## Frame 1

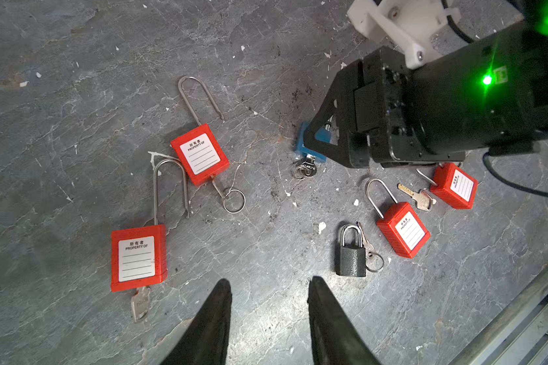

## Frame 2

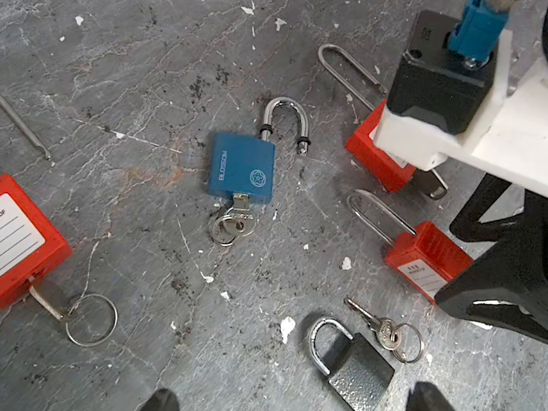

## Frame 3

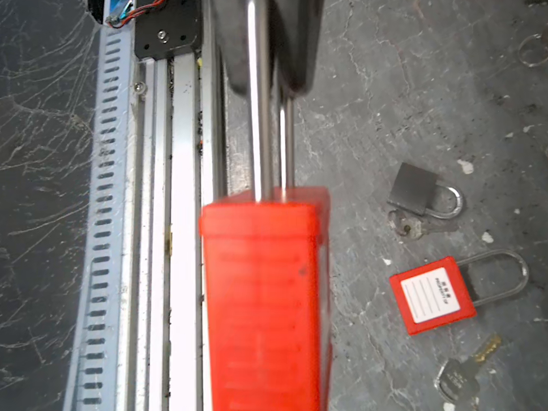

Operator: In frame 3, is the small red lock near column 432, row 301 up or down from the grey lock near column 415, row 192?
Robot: down
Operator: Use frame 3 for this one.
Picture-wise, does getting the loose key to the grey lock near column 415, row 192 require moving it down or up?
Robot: up
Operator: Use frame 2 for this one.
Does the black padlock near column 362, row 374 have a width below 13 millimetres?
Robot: Nope.
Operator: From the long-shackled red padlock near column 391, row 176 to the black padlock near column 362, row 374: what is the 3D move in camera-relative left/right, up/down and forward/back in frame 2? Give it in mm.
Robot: left 27, then down 98, then back 48
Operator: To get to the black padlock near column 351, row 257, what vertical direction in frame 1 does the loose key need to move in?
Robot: down
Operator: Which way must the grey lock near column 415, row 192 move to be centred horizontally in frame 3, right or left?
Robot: left
